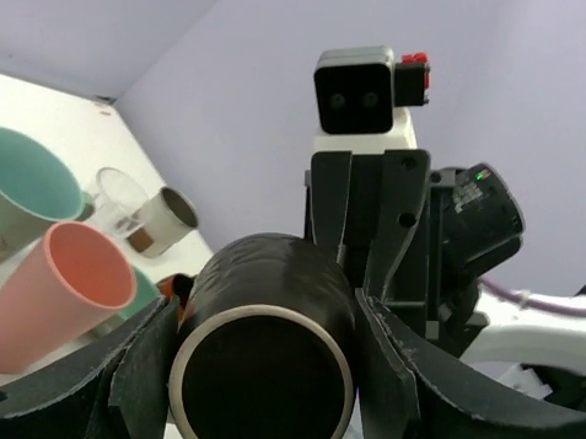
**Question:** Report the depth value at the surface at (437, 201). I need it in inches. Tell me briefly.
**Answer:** The estimated depth of the surface at (437, 201) from the camera is 10.2 in.

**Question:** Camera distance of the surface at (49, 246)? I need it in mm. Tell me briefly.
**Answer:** The distance between the lens and the surface at (49, 246) is 382 mm.

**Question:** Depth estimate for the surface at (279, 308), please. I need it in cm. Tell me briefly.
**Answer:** The range from the camera to the surface at (279, 308) is 12.6 cm.

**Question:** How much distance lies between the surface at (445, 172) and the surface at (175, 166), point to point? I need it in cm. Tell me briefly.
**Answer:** The distance separating the surface at (445, 172) and the surface at (175, 166) is roughly 77.5 cm.

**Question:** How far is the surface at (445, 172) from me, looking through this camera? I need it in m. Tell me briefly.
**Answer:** From where the picture was taken, the surface at (445, 172) is about 0.262 m away.

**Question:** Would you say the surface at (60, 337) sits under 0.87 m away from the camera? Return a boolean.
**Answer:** true

